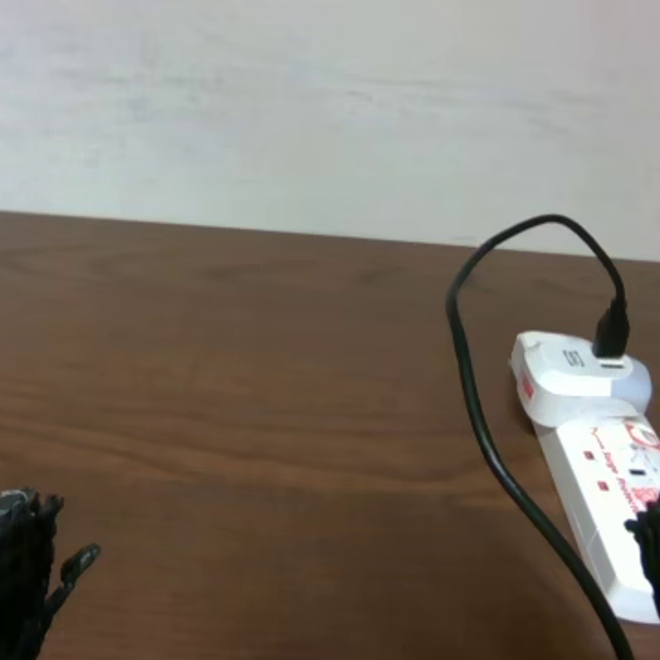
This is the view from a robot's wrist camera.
Along the gripper's pointing direction, the white adapter at pixel (585, 395) lies ahead of the fingertips by 0.21m.
Horizontally, the white adapter at pixel (585, 395) is offset from the gripper to the right.
